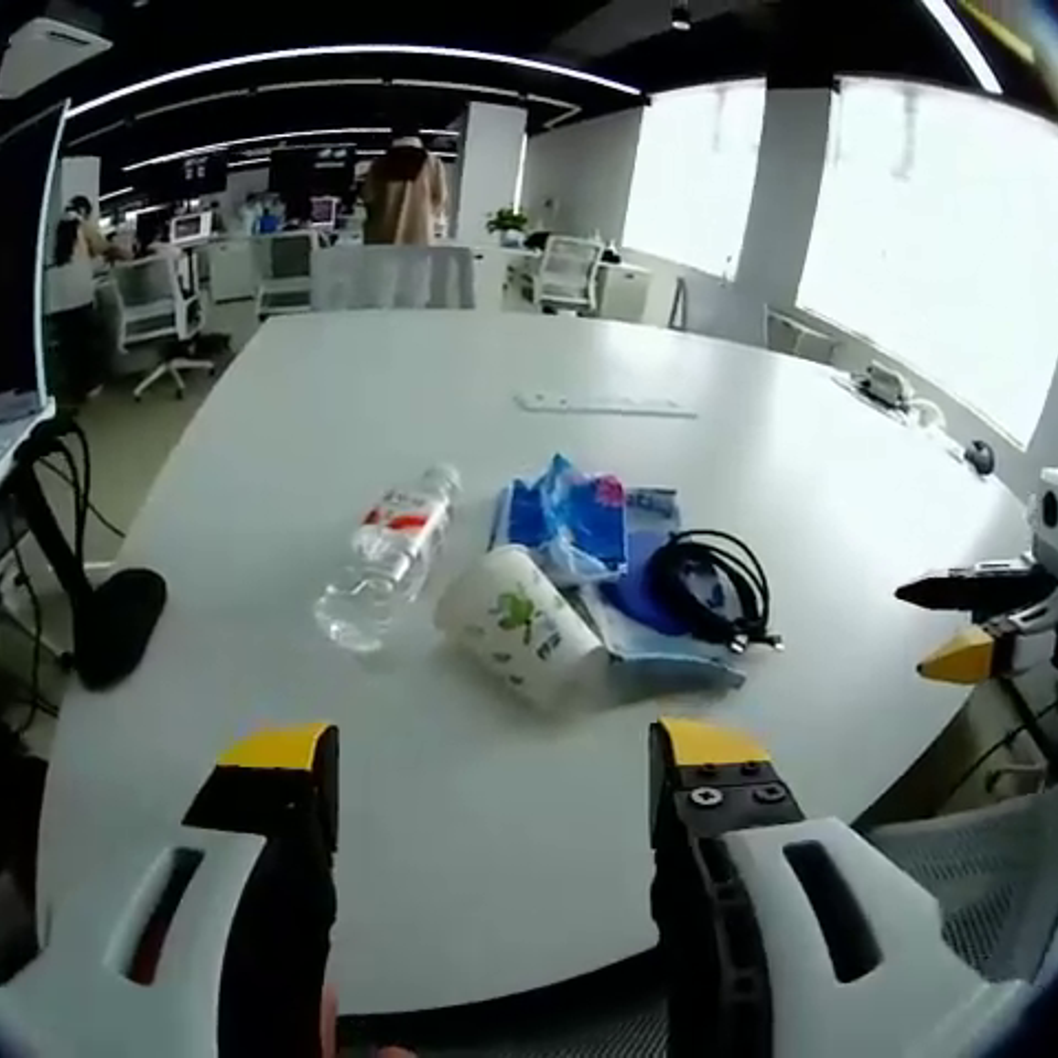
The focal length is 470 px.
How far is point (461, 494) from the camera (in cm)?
42.2
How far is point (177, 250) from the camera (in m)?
1.938
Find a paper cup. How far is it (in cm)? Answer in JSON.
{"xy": [503, 607], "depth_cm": 25.0}
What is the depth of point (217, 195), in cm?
219.4
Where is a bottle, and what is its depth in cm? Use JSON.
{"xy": [400, 534], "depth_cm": 28.9}
